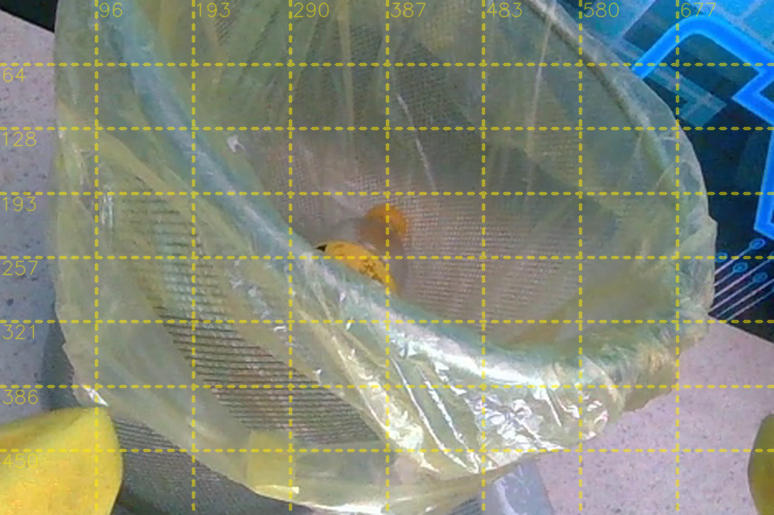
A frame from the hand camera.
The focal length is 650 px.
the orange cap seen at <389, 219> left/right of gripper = left
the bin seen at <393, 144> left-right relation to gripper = left
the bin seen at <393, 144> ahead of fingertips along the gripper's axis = 0.33 metres
